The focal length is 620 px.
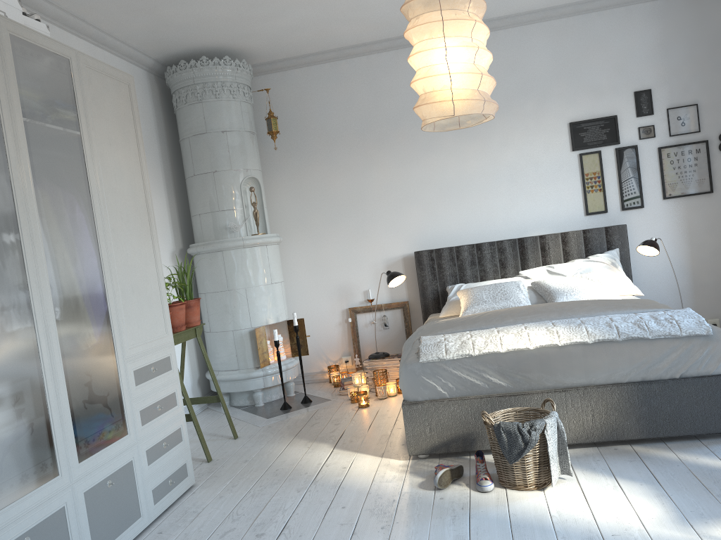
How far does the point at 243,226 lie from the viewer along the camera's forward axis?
4917mm

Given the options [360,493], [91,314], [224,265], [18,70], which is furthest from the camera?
[224,265]

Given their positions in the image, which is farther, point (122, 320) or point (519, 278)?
point (519, 278)

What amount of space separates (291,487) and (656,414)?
5.98 ft

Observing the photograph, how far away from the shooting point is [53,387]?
2.34m

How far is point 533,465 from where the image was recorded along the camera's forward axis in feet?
8.85

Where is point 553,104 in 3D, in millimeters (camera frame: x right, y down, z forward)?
(1569, -1439, 5067)

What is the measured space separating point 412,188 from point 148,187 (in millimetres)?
2600

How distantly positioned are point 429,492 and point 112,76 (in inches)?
97.6

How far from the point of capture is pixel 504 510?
2561mm

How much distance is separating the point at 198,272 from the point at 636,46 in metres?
3.90

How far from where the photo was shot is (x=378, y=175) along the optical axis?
5.35m

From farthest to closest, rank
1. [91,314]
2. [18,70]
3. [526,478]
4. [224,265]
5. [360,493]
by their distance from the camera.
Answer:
[224,265]
[18,70]
[91,314]
[360,493]
[526,478]

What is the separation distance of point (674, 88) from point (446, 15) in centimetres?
338

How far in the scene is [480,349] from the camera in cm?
316

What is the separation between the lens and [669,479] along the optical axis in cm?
264

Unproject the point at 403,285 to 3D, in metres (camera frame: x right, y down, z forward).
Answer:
(0.37, 0.03, 5.39)

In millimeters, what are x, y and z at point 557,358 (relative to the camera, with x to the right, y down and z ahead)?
(967, 378, 3069)

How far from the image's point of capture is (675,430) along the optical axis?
3.01 metres

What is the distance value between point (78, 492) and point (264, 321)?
8.48 ft

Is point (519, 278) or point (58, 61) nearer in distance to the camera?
point (58, 61)

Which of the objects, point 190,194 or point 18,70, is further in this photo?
point 190,194

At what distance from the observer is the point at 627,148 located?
196 inches
